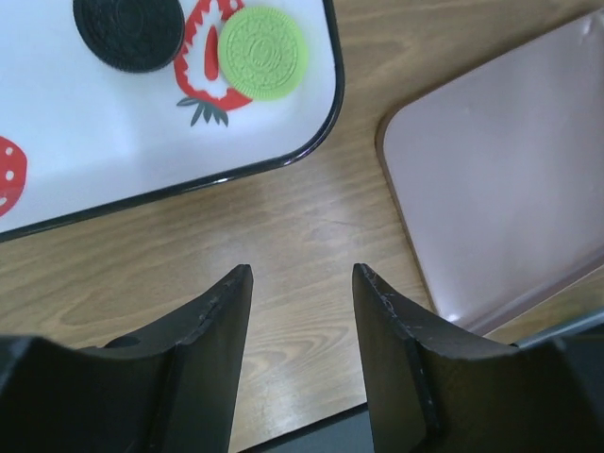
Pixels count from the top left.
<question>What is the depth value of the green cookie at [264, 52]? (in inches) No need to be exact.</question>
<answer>7 inches</answer>
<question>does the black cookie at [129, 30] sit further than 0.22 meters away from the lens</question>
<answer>no</answer>
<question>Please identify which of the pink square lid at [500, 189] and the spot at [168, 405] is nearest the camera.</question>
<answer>the spot at [168, 405]</answer>
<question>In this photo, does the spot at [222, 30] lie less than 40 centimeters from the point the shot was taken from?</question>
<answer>yes</answer>
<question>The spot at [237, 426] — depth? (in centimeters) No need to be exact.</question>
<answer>26 centimeters</answer>
